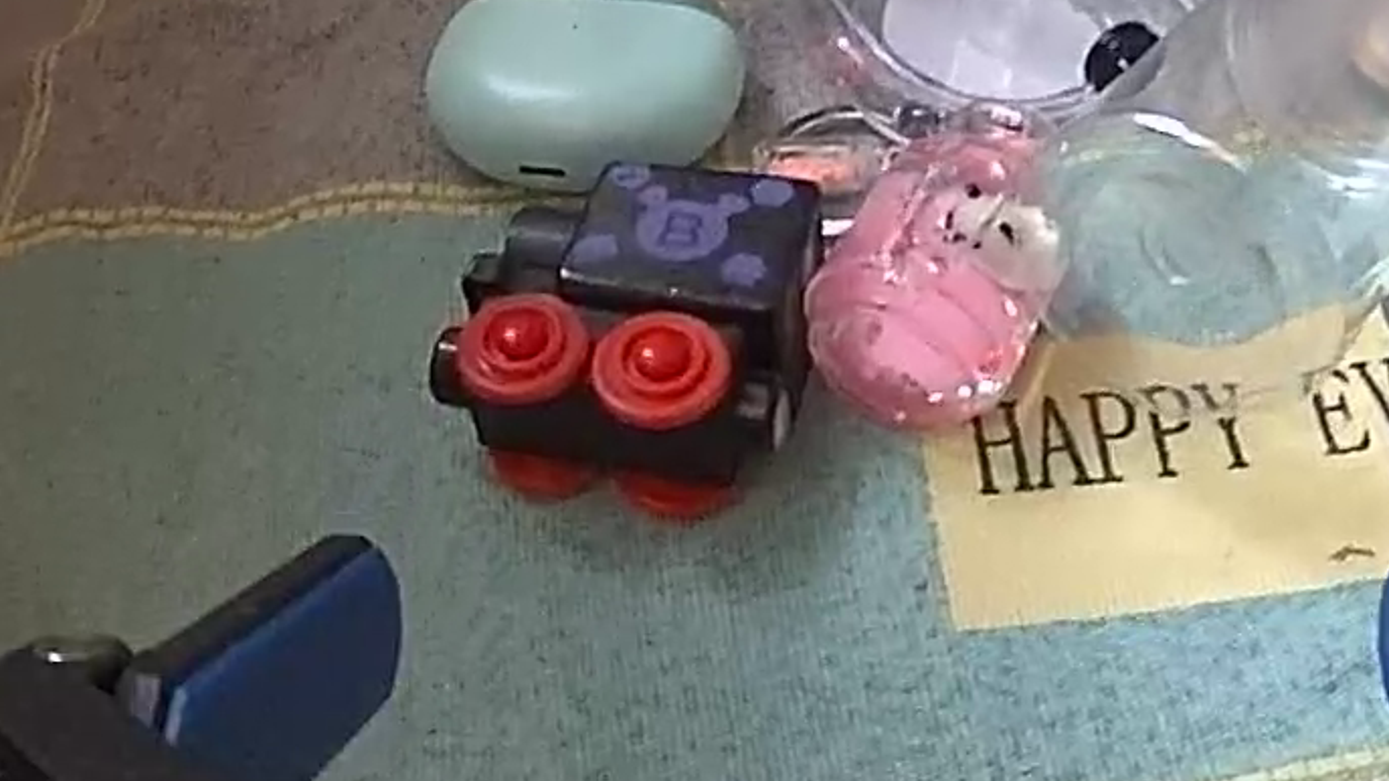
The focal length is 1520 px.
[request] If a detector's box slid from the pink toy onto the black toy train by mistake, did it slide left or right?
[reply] left
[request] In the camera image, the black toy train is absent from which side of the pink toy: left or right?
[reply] right
